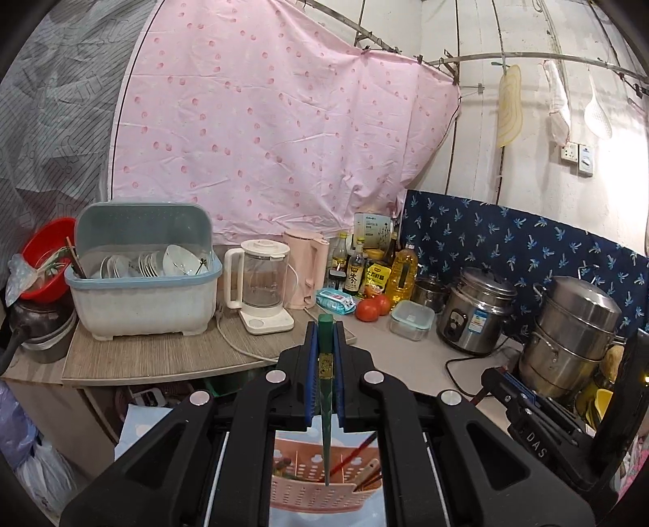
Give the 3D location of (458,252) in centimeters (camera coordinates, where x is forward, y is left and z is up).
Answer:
(102.9, -60.9, 4.8)

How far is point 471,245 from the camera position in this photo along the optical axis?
965 mm

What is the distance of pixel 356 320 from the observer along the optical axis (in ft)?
2.870

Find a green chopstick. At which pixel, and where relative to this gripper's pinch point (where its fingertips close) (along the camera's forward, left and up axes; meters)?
(325, 389), offset (-0.019, -0.001, -0.027)

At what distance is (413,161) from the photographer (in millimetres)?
1113

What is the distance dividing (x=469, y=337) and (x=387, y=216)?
76.8cm

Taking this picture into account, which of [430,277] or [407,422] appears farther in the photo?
[430,277]

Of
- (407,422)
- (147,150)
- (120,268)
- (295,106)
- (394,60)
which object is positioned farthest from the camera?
(394,60)

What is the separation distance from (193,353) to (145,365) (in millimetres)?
126

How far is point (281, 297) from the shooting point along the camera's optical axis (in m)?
0.715

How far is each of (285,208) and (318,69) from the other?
56.5 centimetres

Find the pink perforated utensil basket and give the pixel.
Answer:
(321,493)

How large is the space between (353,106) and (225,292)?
0.876m

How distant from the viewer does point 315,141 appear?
2.807ft

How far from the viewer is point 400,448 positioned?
0.147ft

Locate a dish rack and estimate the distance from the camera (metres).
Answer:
[142,280], 0.421 metres

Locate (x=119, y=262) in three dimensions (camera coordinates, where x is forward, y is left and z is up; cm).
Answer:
(50.5, 55.6, 0.2)

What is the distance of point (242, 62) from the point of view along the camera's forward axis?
0.569m

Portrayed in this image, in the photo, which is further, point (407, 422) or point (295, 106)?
point (295, 106)

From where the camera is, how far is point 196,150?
624mm
